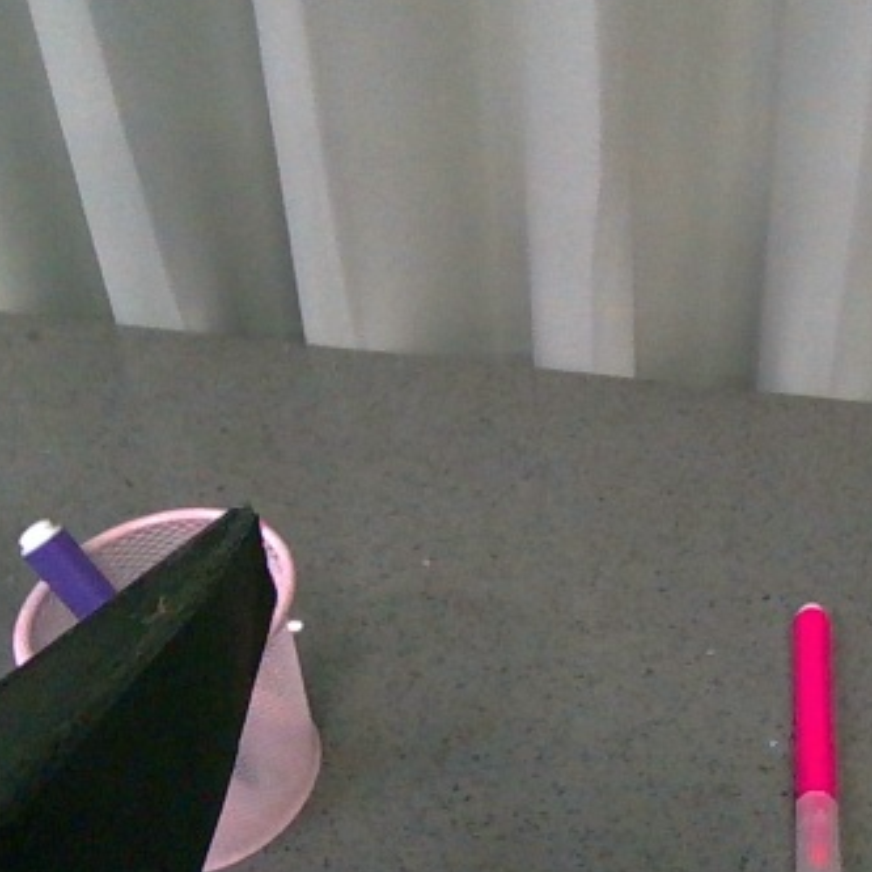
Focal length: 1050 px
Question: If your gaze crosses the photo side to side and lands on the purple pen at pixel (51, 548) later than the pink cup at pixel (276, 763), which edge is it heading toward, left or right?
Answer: left

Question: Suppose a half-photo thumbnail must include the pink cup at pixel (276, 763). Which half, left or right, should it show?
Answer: left

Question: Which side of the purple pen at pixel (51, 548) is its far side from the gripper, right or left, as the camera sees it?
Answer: left

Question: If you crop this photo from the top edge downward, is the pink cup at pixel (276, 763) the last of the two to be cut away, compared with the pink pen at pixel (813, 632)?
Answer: yes

